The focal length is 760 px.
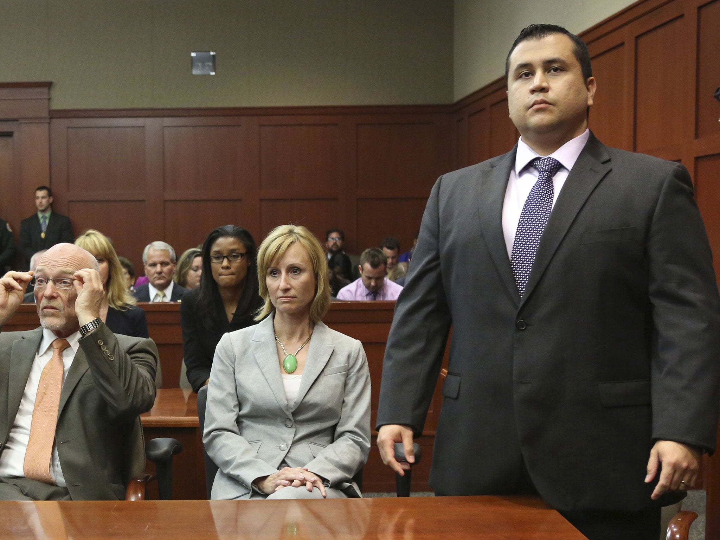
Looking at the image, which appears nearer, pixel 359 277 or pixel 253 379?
pixel 253 379

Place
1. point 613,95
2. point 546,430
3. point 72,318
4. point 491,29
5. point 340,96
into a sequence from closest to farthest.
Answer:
point 546,430 < point 72,318 < point 613,95 < point 491,29 < point 340,96

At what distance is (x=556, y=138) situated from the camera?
1.62 m

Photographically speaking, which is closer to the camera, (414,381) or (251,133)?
(414,381)

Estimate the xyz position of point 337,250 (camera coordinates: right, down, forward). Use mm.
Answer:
(-268, -238, 9180)

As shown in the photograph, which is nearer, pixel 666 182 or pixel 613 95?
pixel 666 182

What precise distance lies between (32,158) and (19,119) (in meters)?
0.52

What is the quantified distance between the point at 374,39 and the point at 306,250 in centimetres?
769

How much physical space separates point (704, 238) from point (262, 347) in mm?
1405

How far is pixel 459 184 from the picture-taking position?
5.65 feet

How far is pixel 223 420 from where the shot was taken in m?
2.36

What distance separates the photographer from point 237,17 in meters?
9.70

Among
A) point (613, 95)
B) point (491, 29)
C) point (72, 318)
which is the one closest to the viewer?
point (72, 318)

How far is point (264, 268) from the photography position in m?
2.61

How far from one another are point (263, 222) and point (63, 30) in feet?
11.3

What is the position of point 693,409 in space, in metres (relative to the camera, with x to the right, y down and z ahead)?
(0.61, 0.26, 1.40)

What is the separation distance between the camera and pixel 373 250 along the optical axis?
5930mm

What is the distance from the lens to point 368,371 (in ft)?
8.16

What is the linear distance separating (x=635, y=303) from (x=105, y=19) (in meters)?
9.44

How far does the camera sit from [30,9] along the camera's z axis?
949cm

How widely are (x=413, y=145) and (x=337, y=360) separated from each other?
768 centimetres

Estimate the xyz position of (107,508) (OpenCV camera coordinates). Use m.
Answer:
(-0.48, 0.46, 1.47)

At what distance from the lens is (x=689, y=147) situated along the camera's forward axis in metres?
4.76
